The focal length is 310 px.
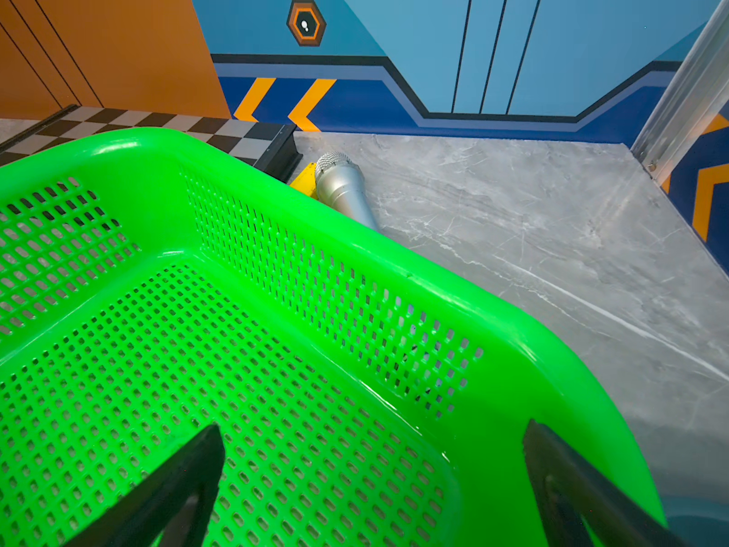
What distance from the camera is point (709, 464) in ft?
0.57

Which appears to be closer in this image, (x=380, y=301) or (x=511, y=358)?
(x=511, y=358)

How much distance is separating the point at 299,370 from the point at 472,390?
121mm

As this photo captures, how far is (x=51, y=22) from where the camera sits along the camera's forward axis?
1.322 feet

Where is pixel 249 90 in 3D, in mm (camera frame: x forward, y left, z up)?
(432, 160, 241)

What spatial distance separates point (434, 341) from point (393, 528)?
9.8 centimetres

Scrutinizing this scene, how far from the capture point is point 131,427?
0.665 ft

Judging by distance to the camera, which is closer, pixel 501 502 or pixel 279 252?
pixel 501 502

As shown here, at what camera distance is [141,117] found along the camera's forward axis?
38.9cm

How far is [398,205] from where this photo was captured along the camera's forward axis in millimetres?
329

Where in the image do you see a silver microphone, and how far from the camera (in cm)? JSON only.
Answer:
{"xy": [341, 182], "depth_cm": 28.8}

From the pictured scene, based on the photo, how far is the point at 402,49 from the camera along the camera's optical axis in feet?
1.21

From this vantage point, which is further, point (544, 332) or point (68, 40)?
point (68, 40)

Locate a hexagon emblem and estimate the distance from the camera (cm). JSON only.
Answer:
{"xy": [306, 23], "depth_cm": 36.5}

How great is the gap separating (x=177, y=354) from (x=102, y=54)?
1.459 feet

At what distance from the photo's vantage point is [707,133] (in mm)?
332

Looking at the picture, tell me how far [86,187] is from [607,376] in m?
0.40

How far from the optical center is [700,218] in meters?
0.34

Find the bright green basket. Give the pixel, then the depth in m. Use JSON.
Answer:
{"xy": [420, 288], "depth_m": 0.150}

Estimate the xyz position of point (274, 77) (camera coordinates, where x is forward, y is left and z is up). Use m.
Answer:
(0.415, 0.121, 0.247)
